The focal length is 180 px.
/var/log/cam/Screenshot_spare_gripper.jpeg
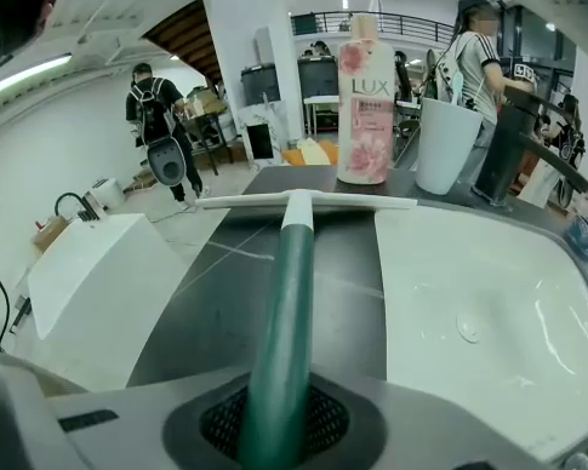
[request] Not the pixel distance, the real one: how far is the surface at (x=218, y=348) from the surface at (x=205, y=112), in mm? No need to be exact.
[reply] 3192
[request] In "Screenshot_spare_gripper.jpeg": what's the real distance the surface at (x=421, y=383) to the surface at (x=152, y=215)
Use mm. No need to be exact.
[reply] 2792
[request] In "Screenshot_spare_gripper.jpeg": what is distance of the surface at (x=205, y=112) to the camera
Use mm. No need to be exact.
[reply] 2349
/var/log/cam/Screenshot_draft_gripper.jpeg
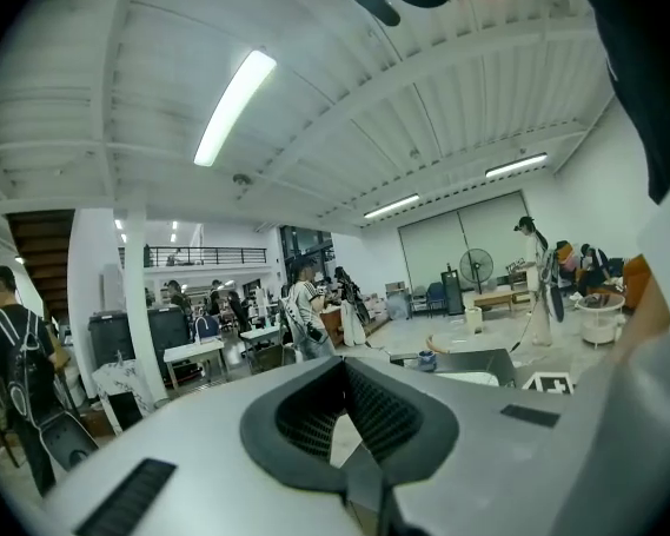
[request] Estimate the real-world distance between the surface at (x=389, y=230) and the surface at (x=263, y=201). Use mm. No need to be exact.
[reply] 3263
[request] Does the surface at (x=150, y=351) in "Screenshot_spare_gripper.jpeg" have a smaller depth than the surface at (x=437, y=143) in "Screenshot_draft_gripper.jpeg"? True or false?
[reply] True
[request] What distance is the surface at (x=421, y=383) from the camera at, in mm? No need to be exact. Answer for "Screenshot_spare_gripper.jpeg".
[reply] 78
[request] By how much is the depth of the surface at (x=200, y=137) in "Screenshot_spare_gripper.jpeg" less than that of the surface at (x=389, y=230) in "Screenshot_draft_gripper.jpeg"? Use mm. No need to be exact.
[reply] 2386
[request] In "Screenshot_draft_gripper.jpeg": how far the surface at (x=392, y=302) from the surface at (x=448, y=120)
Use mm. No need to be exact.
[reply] 4090
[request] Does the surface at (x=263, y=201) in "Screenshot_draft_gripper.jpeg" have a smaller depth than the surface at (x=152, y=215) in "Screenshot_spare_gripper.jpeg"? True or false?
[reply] False
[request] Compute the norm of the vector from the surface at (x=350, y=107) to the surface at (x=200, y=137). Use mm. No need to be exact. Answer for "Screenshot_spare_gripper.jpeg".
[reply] 2818
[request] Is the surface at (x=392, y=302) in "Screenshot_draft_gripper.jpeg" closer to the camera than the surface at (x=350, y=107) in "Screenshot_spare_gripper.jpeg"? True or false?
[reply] False
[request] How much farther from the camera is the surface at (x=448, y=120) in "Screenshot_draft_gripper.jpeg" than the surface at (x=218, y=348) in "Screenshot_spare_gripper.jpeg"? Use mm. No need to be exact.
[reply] 1485
